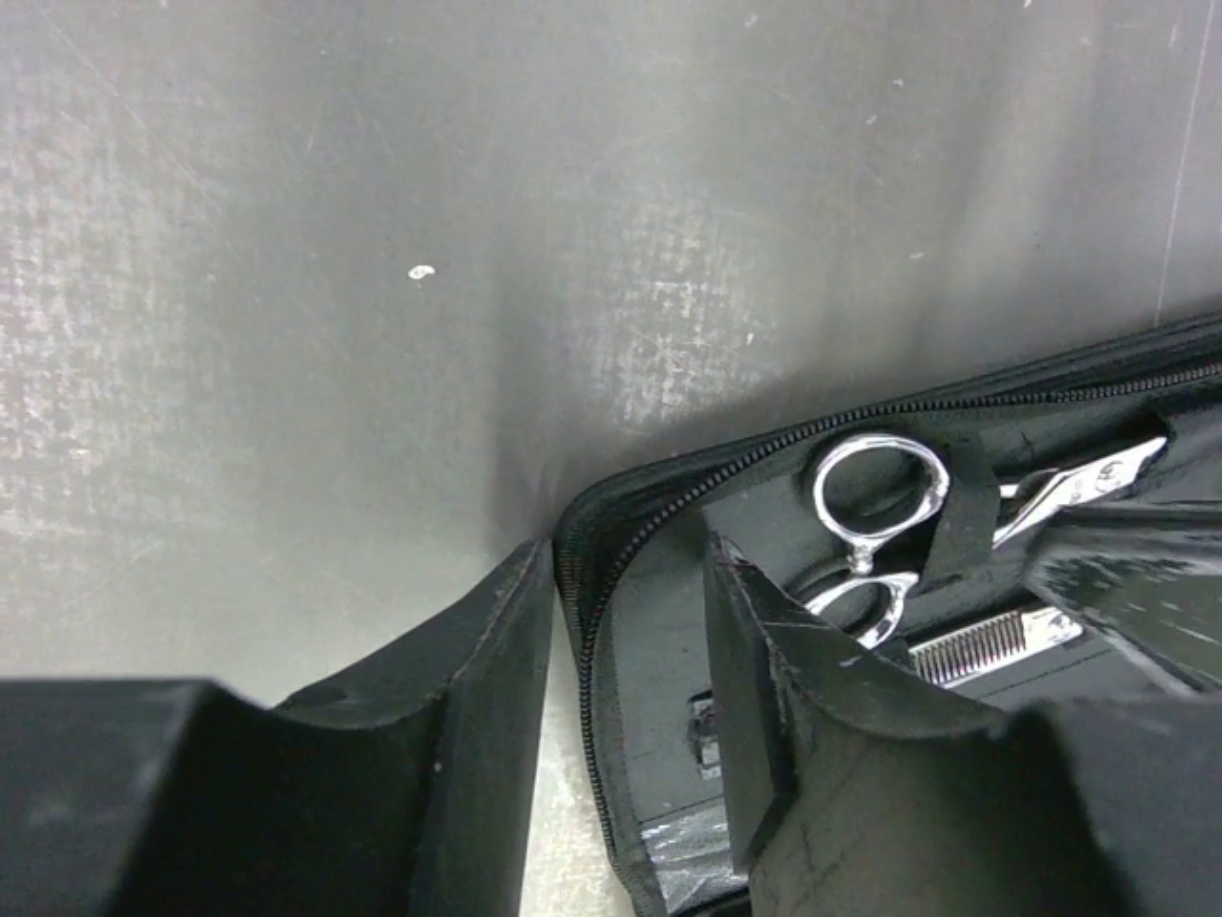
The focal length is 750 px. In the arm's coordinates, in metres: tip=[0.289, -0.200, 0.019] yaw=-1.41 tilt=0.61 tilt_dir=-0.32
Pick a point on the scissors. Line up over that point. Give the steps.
Scissors: pixel (1054, 488)
Where the gripper would land: (625, 555)
Error right in the image ≈ 0.098 m
Error up in the image ≈ 0.005 m
Image right, in the arm's axes = (cos(yaw), sin(yaw)) = (cos(-1.41), sin(-1.41)) = (0.160, -0.987)
Image up, in the arm's axes = (-sin(yaw), cos(yaw)) = (0.987, 0.160)
Move = error right × image right + error up × image up = 0.098 × (0.160, -0.987) + 0.005 × (0.987, 0.160) = (0.021, -0.096) m
Goal = tip + move = (0.289, -0.200) + (0.021, -0.096) = (0.310, -0.296) m
Length of the move = √(0.021² + (-0.096)²) = 0.098 m
Already lined up (within 0.02 m)? 0.098 ≥ 0.02, so no
